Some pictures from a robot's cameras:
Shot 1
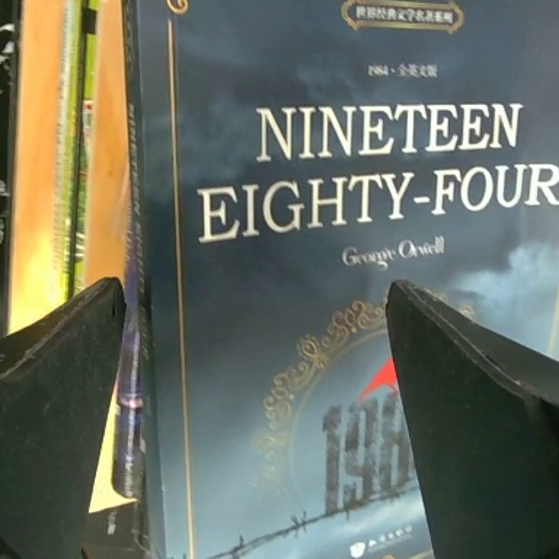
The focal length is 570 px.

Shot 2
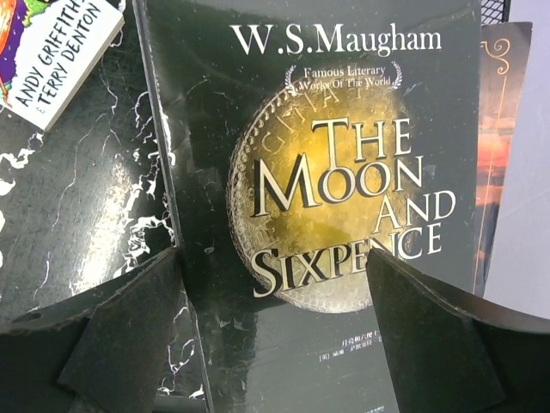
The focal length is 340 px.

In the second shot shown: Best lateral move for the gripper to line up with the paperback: right.
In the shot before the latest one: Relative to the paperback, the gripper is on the left.
